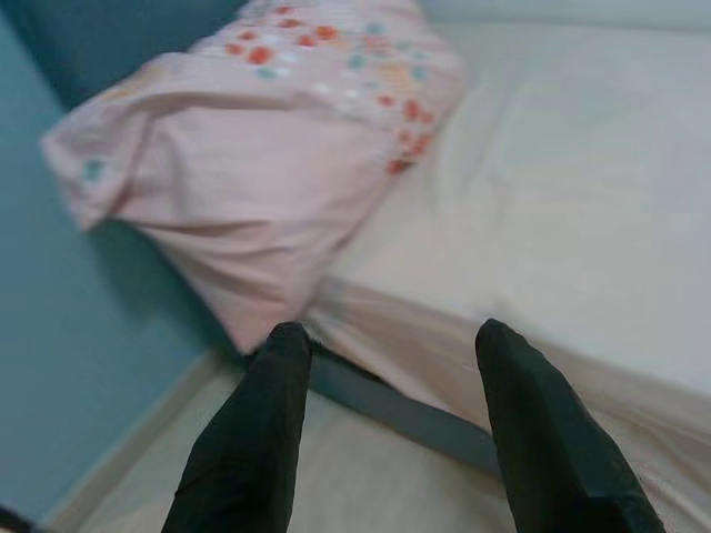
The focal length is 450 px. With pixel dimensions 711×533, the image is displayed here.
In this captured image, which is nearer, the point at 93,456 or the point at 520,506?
the point at 520,506

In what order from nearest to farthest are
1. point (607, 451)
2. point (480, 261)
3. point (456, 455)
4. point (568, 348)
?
point (607, 451), point (568, 348), point (480, 261), point (456, 455)

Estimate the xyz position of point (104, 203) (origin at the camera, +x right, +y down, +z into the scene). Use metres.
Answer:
(-0.285, -0.069, 0.513)

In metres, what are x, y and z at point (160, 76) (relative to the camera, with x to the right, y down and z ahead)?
(-0.226, -0.216, 0.521)

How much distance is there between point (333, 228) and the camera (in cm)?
57.9

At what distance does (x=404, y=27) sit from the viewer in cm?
73.5

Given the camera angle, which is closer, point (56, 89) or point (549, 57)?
point (56, 89)

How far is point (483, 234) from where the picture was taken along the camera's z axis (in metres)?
0.578

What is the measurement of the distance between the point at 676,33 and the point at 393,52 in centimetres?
57.1

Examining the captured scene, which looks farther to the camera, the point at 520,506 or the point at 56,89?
the point at 56,89

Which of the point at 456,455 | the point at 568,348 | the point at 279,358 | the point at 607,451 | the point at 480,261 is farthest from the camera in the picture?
the point at 456,455

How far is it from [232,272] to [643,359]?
1.452 feet

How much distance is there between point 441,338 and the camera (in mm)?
528

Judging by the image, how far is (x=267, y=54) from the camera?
1.964ft

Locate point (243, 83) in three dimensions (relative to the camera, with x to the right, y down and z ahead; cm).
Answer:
(-13.4, -21.2, 53.4)

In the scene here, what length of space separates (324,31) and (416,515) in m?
0.777

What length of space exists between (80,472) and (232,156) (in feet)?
2.216

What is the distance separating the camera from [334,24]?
66.0cm

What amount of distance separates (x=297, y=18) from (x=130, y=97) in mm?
274

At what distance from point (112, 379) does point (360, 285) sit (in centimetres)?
53.2

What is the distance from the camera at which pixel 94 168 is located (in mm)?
516

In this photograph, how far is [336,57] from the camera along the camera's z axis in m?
0.635

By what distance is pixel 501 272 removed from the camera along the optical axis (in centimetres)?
53.3
